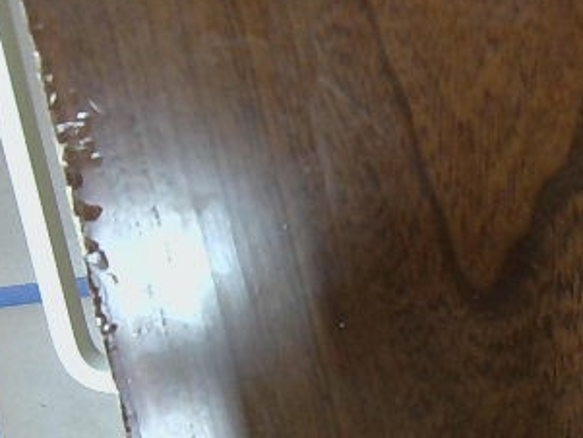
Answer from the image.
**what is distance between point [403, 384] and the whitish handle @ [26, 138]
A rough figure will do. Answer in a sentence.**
Taking depth into account, point [403, 384] and the whitish handle @ [26, 138] are 6 inches apart.

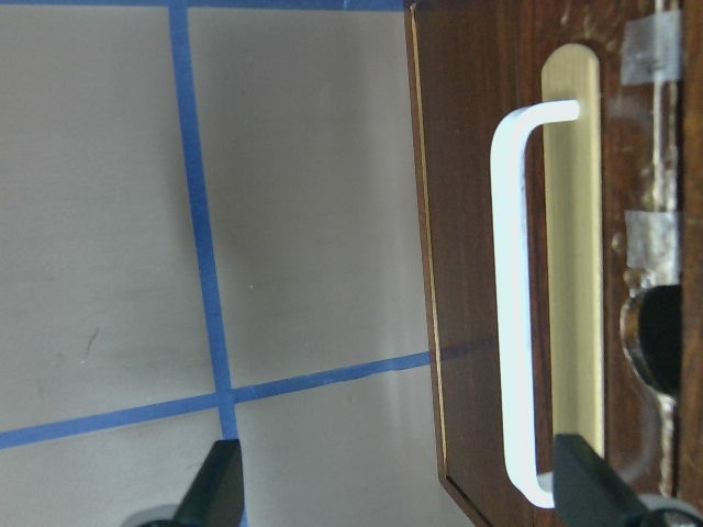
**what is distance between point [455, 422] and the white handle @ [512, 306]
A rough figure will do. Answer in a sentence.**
Taking depth into account, point [455, 422] and the white handle @ [512, 306] are 7 inches apart.

